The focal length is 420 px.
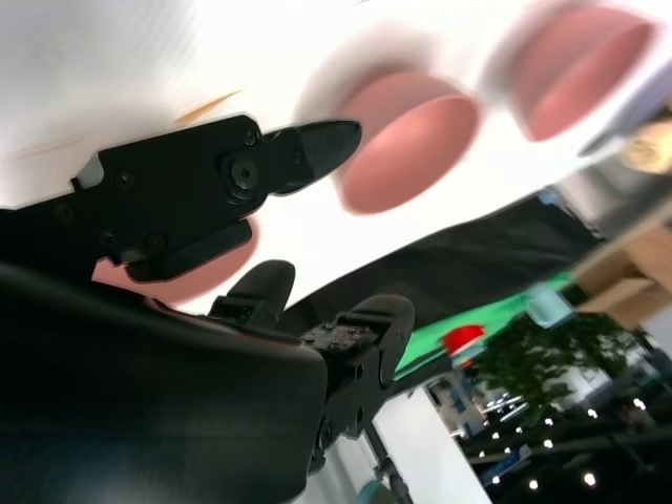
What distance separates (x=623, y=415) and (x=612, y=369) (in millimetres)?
1902

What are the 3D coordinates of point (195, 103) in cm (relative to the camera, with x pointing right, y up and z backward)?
(-8.5, 9.0, -24.4)

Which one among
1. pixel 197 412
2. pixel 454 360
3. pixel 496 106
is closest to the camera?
pixel 197 412

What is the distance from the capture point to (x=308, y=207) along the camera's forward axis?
1.362ft

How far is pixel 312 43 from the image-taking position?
250 mm

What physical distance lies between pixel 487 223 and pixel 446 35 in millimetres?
730

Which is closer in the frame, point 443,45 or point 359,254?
point 443,45

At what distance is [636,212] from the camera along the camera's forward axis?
1.492 m

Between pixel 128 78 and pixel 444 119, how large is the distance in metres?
0.221

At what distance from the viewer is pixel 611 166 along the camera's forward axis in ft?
4.960

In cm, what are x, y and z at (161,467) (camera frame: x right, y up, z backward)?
(-2.6, -3.1, -6.0)

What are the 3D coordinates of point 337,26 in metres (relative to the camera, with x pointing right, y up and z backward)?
(-0.001, 0.138, -0.248)

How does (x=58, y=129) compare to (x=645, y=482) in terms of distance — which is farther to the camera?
(x=645, y=482)

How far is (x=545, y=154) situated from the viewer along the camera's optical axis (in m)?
0.596

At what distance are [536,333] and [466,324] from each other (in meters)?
2.684

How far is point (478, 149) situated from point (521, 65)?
0.126 m

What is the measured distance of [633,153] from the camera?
582mm

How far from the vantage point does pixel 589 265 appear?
1703 millimetres

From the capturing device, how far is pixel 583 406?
15.846 ft

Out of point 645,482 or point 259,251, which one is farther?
point 645,482

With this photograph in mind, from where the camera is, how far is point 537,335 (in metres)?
3.282

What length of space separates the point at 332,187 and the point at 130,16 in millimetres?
244

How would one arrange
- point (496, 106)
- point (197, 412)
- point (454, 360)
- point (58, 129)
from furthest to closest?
1. point (454, 360)
2. point (496, 106)
3. point (58, 129)
4. point (197, 412)
